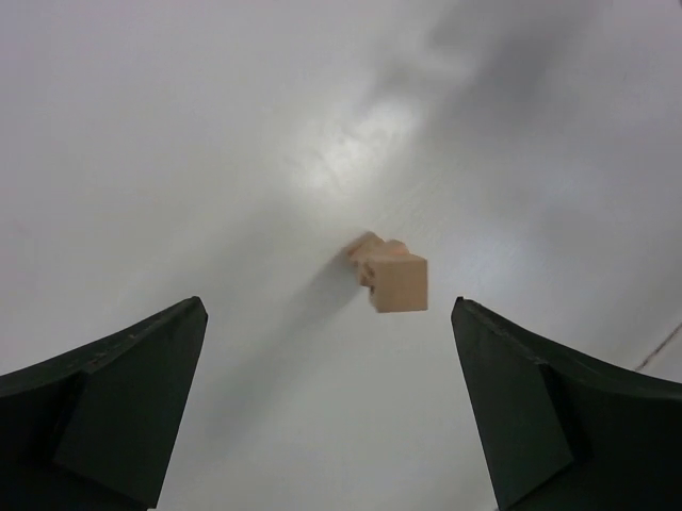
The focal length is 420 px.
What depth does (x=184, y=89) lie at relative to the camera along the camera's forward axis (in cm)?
34.1

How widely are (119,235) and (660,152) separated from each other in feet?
1.657

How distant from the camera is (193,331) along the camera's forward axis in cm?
13.8

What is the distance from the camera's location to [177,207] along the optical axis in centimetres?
35.3

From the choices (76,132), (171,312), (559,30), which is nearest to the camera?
(171,312)

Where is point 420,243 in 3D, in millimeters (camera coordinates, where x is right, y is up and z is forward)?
(69, 12, 384)

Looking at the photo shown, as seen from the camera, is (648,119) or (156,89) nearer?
(156,89)

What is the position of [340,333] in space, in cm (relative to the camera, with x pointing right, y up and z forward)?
(-0.4, -7.2, 38.6)

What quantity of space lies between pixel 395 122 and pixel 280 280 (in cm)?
17.2

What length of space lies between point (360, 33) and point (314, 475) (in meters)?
0.407

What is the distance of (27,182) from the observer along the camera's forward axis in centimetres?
33.6

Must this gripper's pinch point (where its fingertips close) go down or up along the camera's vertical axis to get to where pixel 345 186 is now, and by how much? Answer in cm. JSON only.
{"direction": "up", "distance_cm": 7.9}

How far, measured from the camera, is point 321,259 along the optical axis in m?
0.374

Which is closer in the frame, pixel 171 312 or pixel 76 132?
pixel 171 312

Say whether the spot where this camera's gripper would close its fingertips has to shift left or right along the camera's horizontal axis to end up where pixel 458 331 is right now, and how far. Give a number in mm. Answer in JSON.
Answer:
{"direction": "right", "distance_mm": 45}

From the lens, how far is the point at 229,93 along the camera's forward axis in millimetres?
346

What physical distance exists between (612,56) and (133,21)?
419mm

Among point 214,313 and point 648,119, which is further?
point 648,119

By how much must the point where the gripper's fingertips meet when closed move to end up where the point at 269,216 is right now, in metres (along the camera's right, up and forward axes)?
(-0.059, 0.053, 0.214)

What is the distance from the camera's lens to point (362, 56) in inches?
13.96

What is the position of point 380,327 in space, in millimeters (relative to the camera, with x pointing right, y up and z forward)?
(33, -67, 390)

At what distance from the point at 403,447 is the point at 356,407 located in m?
0.065

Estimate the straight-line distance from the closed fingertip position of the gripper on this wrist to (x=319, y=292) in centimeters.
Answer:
23.0

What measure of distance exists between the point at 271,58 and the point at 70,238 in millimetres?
226

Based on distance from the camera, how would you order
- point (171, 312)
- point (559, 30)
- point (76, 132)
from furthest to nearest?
point (559, 30), point (76, 132), point (171, 312)

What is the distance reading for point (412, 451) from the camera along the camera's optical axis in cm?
41.1

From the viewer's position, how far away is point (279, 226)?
0.366 metres
